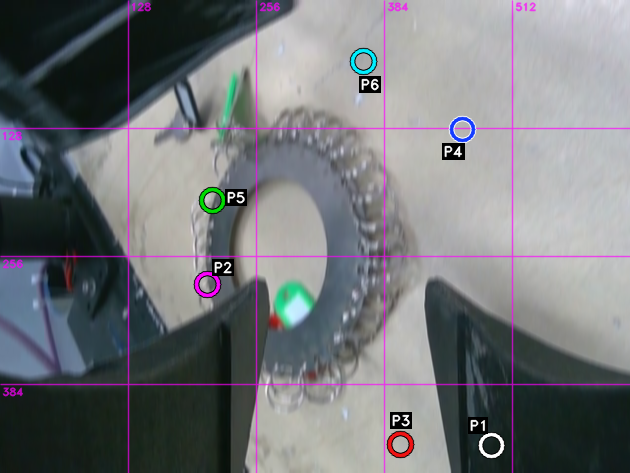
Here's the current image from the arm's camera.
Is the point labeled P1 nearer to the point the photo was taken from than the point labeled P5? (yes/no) yes
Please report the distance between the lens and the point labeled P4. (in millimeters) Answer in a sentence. The point labeled P4 sits about 181 mm away.
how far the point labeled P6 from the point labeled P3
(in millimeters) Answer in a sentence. I get 191 mm.
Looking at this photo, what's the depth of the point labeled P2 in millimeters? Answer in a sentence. It's roughly 308 mm from the lens.
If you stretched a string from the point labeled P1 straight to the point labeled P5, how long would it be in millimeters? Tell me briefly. roughly 257 mm
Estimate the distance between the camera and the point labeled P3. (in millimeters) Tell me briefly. Roughly 201 mm.
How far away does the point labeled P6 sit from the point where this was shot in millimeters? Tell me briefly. Approximately 217 mm.
